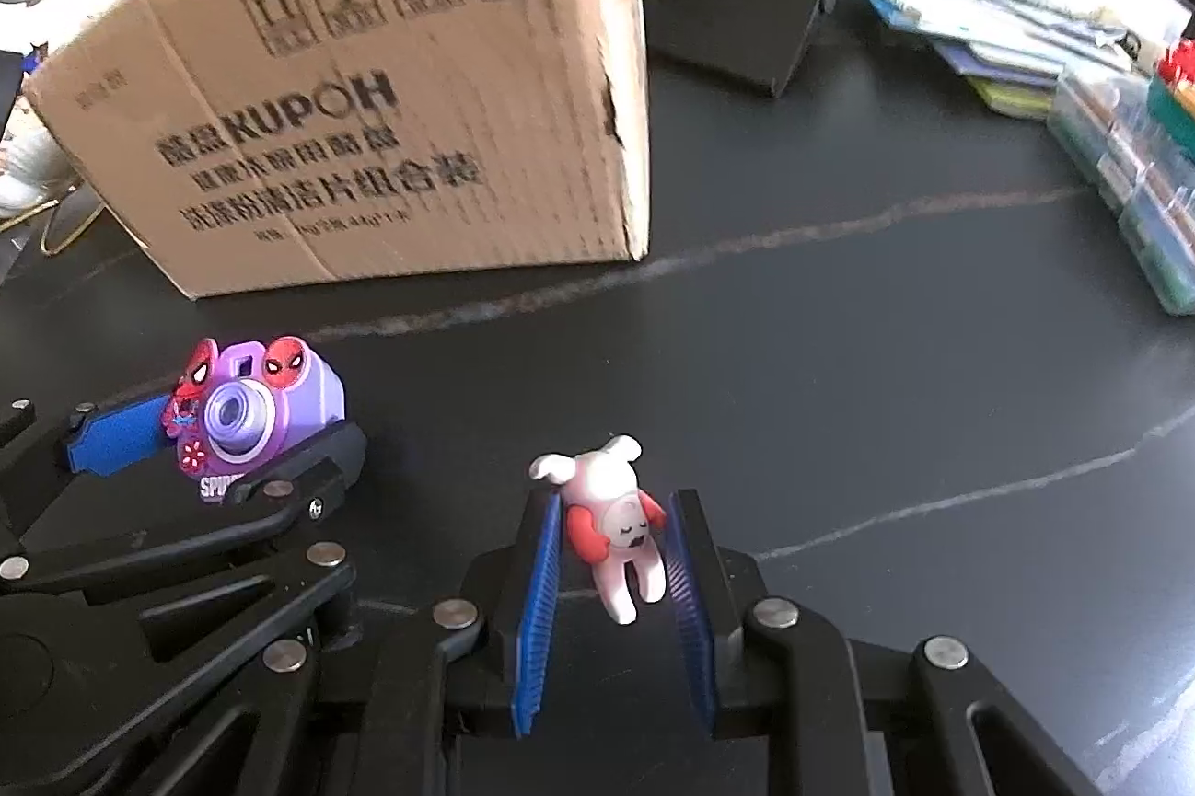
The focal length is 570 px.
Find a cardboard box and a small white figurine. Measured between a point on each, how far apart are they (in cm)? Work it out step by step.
Cardboard box: pixel (397, 67), depth: about 13.2 cm
Small white figurine: pixel (612, 516), depth: about 11.2 cm
Difference in the image plane: about 12.5 cm
Depth difference = 13.2 - 11.2 = 2.0 cm
Straight-line distance = sqrt(difference in the image plane^2 + depth difference^2) = sqrt(12.5^2 + 2.0^2) = 12.7 cm
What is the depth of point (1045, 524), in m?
0.13
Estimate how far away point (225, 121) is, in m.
0.14
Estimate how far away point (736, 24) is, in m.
0.26
